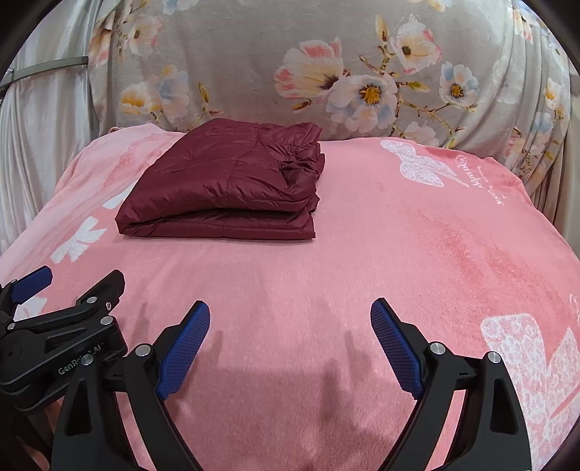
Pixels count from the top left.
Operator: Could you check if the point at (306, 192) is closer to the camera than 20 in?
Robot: yes
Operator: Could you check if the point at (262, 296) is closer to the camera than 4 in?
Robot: no
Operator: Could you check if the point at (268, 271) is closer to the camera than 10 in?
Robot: yes
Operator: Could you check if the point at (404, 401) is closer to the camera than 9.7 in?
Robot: yes
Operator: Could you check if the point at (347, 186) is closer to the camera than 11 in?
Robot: no
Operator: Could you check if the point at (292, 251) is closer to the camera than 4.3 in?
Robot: no
